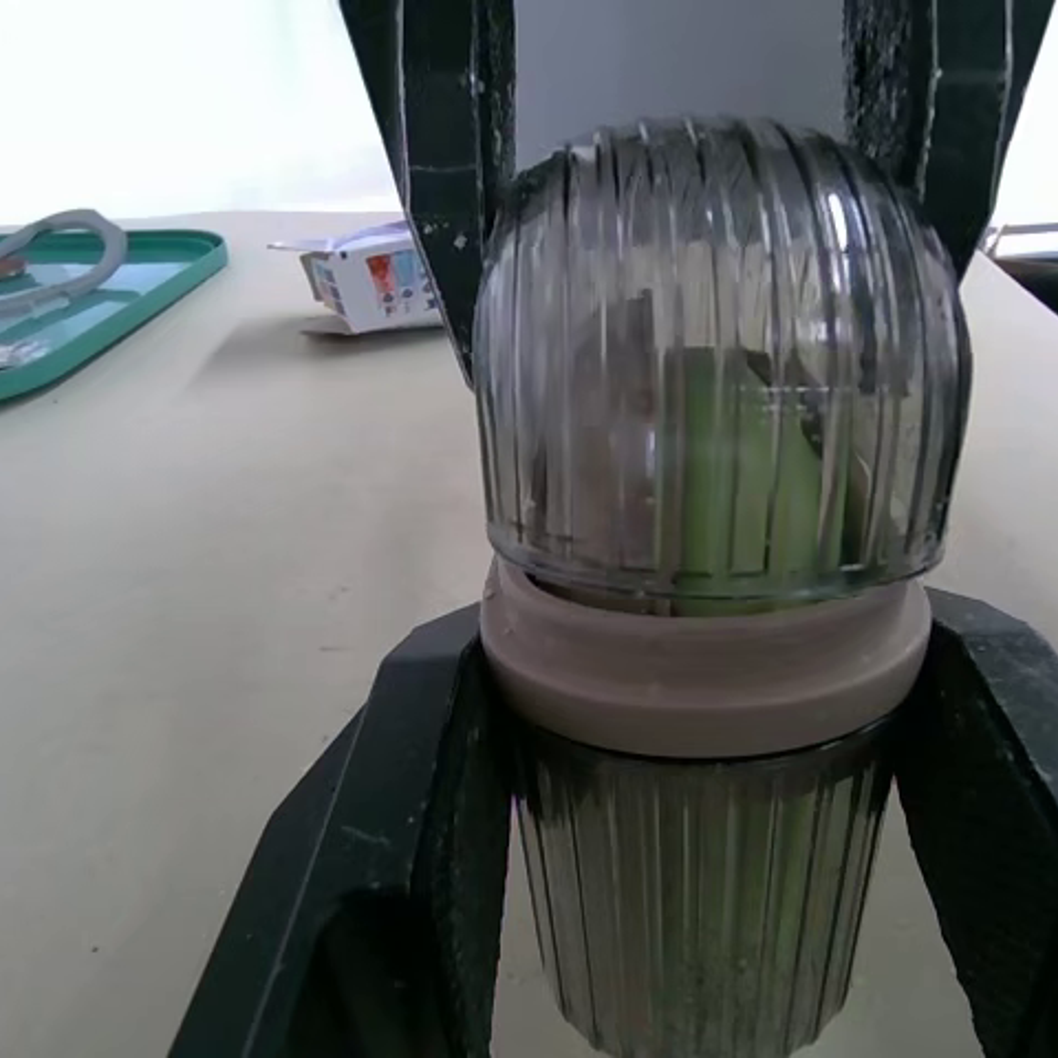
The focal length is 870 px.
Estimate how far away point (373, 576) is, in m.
0.221
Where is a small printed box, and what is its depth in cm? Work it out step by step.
Position in the image: (369, 276)
Edges: (348, 236), (365, 332)
Size in the image = √((365 - 348)² + (332 - 236)²) = 97 px
Real size ≈ 3.7 cm
Depth = focal length · real size / size in the image = 870 · 3.7 / 97 = 33.2 cm
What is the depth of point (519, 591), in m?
0.070
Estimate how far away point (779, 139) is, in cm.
6.7
